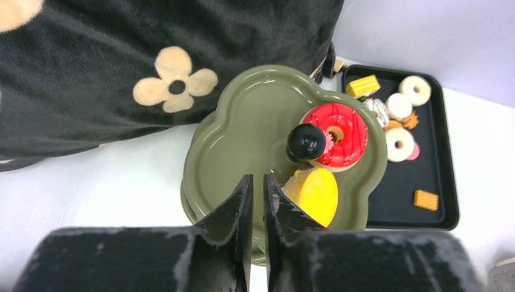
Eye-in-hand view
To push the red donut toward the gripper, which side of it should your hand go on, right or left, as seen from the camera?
right
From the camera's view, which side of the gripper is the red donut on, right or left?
right
